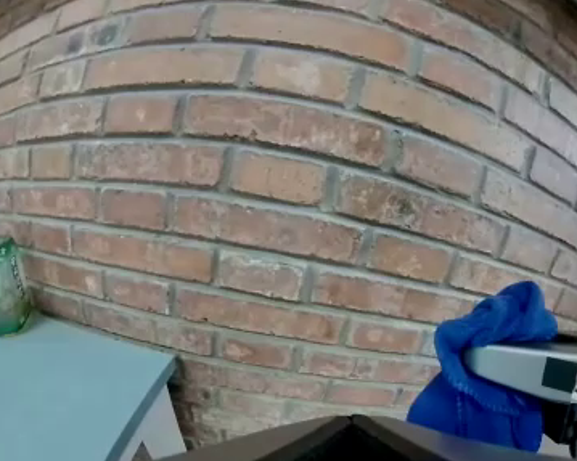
Q: how far away is pixel (290, 103) from the camera in this shot
(in millimetres) Tell me briefly.
A: 277 millimeters from the camera.
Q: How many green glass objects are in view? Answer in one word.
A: One
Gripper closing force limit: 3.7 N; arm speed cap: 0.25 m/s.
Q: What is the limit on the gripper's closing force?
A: 3.7 N
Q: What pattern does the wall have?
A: It has rows of reddish bricks separated by grey mortar lines.
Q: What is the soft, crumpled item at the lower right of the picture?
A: A blue cloth
Q: Give the depth of pixel (513, 151) relative to the camera. (in millimetres) Tell me briefly.
A: Estimated at 241 millimeters.
Q: If I'm looking through this camera, how far away is the cloth @ (476, 413), in millimetres? Tell me briefly.
A: 91 millimeters, roughly.
